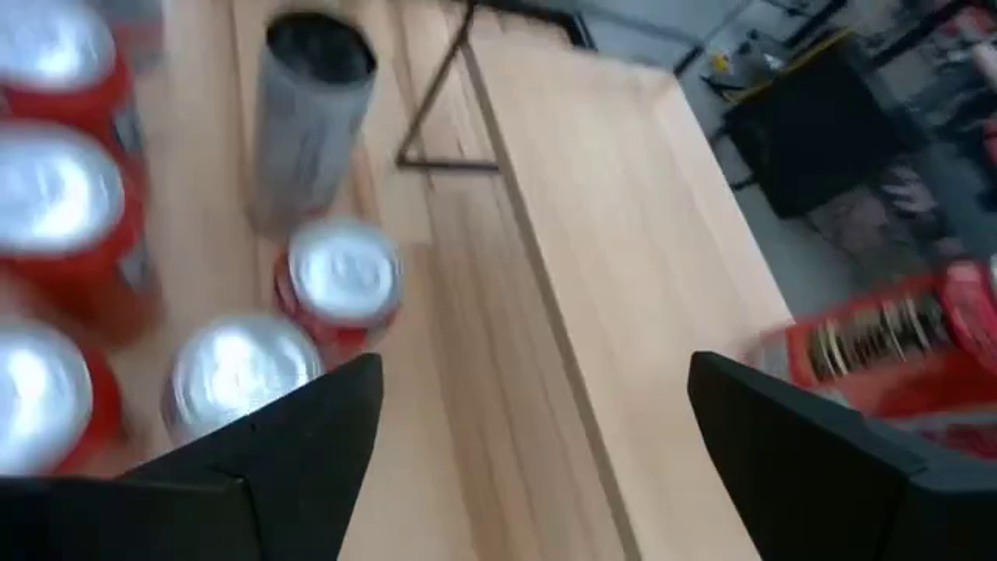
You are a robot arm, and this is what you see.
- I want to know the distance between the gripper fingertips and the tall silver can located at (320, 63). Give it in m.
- around 0.212 m
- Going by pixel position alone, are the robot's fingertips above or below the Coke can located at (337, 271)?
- below
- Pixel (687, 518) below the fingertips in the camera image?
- yes
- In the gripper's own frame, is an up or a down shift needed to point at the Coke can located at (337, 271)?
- down
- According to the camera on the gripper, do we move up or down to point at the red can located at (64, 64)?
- up
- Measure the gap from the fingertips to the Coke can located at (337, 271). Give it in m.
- around 0.160 m
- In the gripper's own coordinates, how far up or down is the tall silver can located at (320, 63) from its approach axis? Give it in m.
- up 0.070 m
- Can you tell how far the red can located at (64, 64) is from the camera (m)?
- around 0.223 m
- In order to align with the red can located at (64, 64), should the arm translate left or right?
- left
